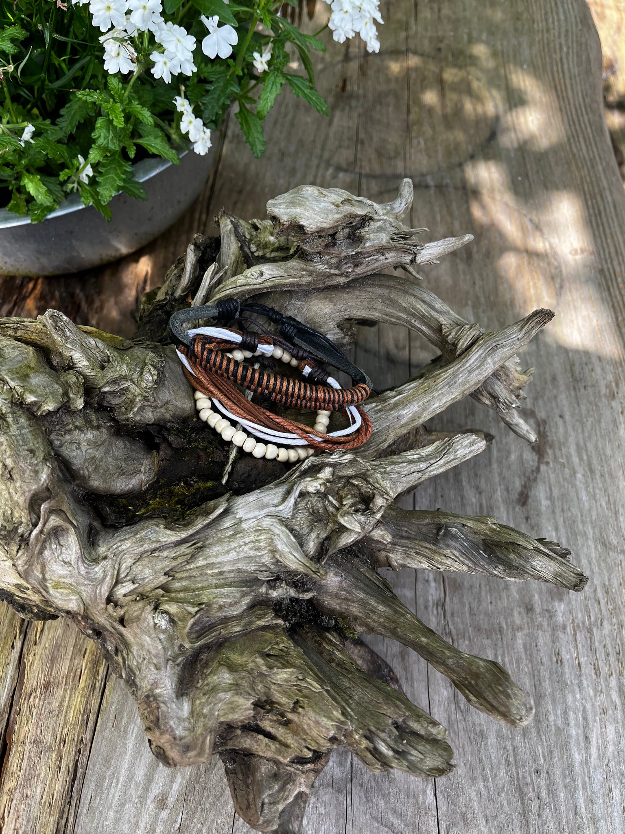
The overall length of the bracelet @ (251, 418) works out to 3.1 in.
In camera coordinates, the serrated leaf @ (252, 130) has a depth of 12.7 in.
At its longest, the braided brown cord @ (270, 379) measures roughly 2.6 in.
